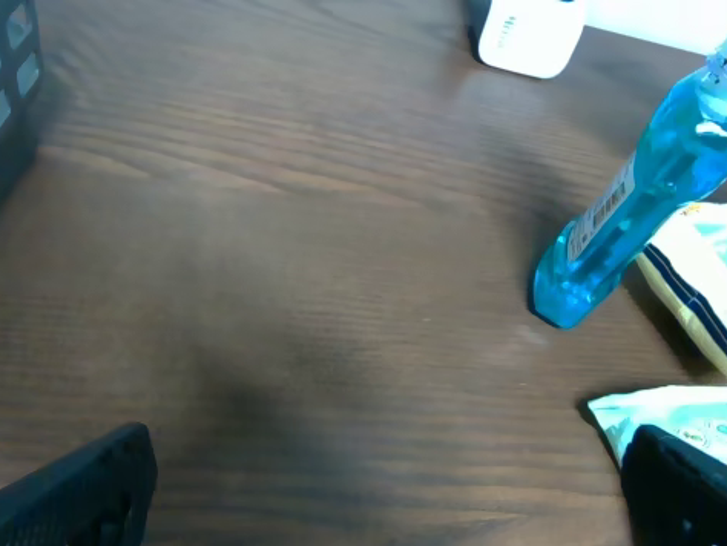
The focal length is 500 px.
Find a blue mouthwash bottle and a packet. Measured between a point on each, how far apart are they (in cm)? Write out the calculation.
Blue mouthwash bottle: at (694, 151), depth ≈ 19.3 cm
Packet: at (704, 414), depth ≈ 22.8 cm
Gap across the image ≈ 11.6 cm
Depth gap = 22.8 − 19.3 = 3.5 cm
Total distance = √(gap across the image² + depth gap²) = √(11.6² + 3.5²) = 12.1 cm
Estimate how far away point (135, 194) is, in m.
0.254
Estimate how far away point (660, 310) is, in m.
0.307
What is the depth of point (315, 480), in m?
0.195
